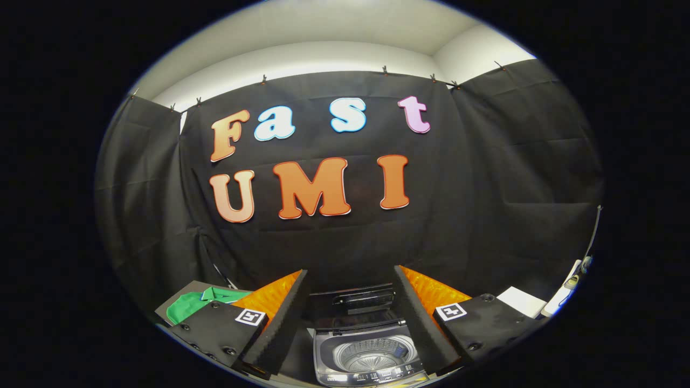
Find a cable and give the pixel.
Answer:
(594, 231)

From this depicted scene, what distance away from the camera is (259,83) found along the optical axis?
742 mm

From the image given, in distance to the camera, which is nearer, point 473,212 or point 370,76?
point 370,76

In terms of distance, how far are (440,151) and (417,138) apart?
17.5 cm

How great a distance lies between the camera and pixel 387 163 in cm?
88.5

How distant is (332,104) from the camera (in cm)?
82.4

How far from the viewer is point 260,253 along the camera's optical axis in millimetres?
858

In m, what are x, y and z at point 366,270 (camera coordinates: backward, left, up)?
(-0.913, -0.094, -0.485)

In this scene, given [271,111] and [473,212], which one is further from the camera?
[473,212]

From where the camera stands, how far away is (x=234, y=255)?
855 millimetres

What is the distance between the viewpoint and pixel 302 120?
809 mm

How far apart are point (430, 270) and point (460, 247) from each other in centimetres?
27.7

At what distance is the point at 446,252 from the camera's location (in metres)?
0.955

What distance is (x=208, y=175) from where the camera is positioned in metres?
0.750

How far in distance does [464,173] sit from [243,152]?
4.395ft

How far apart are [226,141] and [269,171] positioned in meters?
0.363

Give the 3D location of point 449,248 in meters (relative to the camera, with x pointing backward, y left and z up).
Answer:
(-0.956, -0.658, -0.393)
